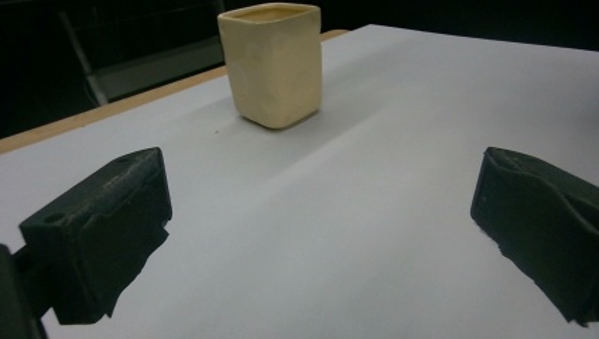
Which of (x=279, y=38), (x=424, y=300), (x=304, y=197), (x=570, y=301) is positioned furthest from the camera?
(x=279, y=38)

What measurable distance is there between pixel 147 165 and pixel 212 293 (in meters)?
0.128

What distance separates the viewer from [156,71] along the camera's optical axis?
5.482 feet

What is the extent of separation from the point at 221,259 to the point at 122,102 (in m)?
0.385

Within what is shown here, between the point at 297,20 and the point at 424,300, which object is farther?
the point at 297,20

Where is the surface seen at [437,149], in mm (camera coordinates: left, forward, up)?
(-132, 293, 20)

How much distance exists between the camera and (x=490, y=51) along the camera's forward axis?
0.508 meters

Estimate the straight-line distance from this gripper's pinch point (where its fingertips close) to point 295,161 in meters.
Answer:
0.179

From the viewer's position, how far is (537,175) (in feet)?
0.221

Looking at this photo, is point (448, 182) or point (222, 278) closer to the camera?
point (222, 278)

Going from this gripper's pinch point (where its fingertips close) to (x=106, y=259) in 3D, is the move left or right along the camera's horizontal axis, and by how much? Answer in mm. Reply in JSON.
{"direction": "left", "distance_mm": 44}

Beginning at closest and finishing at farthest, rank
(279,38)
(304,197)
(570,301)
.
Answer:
(570,301) → (304,197) → (279,38)

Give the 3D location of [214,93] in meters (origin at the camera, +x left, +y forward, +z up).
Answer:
(0.120, 0.428, 0.106)

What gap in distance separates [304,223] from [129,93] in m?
1.697

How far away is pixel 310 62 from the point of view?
1.009 feet

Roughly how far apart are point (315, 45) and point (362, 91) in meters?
0.129

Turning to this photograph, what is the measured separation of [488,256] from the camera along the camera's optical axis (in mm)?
193

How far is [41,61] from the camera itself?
1285 mm

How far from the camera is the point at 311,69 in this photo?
313 millimetres

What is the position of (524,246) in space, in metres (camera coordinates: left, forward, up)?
(-0.052, 0.070, -0.018)

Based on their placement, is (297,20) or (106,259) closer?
(106,259)

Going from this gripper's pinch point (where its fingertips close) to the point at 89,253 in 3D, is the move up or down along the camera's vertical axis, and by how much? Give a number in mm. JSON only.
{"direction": "down", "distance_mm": 21}

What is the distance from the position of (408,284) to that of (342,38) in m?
0.562

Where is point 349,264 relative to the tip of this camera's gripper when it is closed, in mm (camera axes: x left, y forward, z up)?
(-27, 85, -65)

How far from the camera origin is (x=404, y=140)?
308 millimetres

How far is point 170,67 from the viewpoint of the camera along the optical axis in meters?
1.720

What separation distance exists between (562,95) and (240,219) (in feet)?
1.339
